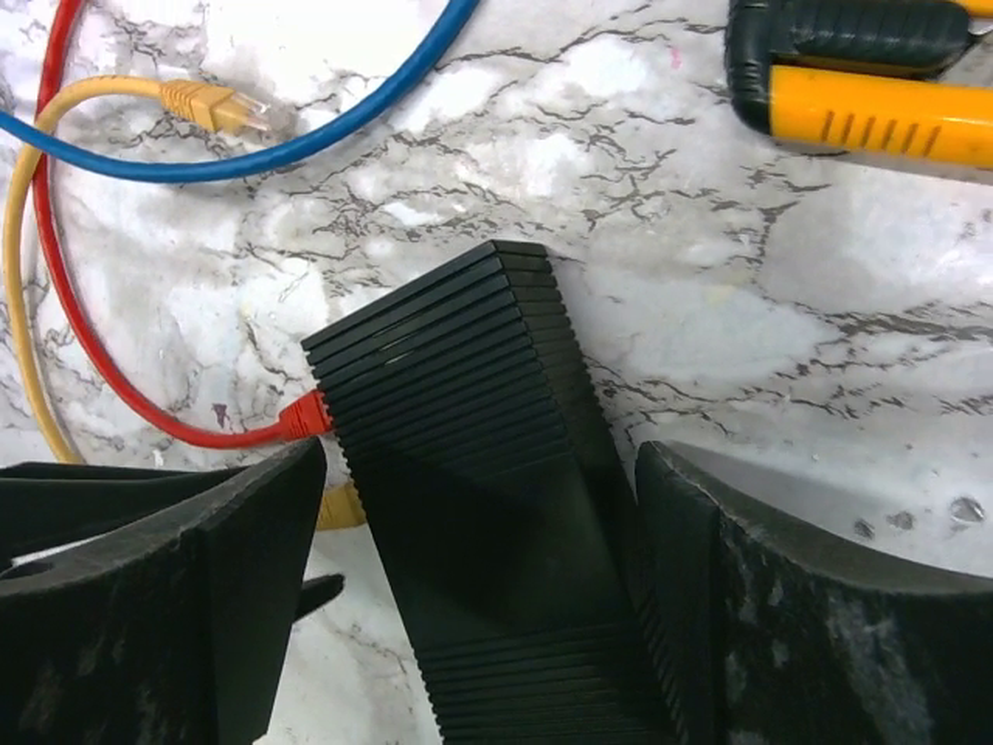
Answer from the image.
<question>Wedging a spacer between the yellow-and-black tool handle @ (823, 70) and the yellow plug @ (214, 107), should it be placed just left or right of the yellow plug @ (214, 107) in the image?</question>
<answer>Right.</answer>
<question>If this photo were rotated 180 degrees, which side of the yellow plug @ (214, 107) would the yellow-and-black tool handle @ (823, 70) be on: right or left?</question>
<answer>Left.</answer>
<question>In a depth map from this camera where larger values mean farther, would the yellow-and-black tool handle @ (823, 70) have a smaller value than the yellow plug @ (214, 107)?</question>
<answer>Yes.</answer>
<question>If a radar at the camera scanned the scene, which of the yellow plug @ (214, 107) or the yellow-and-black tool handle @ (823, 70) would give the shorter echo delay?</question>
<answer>The yellow-and-black tool handle.</answer>
